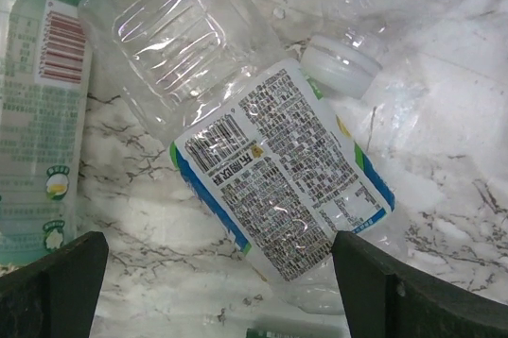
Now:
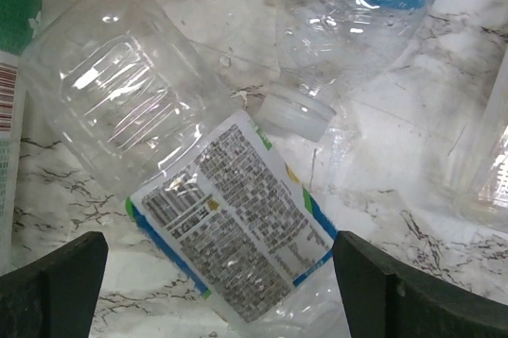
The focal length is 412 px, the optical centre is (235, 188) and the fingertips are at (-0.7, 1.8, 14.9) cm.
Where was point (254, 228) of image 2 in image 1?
[299, 179]
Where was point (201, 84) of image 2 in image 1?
[250, 27]
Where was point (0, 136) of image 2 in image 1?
[72, 87]
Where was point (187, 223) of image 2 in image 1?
[229, 169]
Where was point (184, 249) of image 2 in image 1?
[225, 197]
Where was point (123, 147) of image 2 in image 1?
[169, 89]
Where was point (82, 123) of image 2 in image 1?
[132, 63]
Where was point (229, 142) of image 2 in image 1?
[276, 86]
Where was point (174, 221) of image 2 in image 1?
[216, 166]
